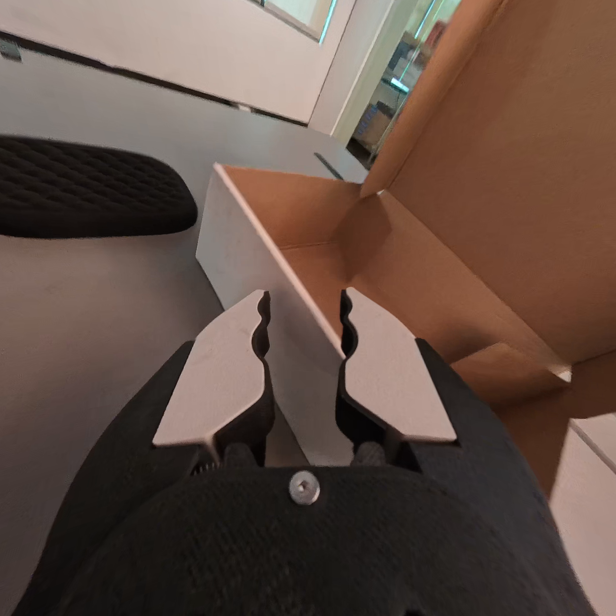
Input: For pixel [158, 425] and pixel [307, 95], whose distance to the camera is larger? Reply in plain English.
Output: Pixel [307, 95] sits farther back.
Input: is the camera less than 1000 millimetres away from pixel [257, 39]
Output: No
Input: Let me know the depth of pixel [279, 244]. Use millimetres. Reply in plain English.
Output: It's 329 millimetres away.
